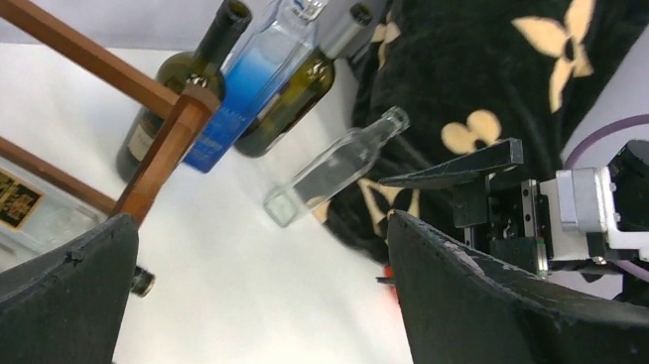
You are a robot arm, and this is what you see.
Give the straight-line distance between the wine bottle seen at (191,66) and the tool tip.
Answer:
0.306 meters
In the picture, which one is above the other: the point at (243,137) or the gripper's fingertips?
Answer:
The point at (243,137)
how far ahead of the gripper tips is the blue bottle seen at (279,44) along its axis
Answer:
0.296 meters
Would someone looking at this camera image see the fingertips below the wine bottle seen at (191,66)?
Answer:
Yes
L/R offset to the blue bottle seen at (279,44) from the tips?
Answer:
Right 0.017 meters
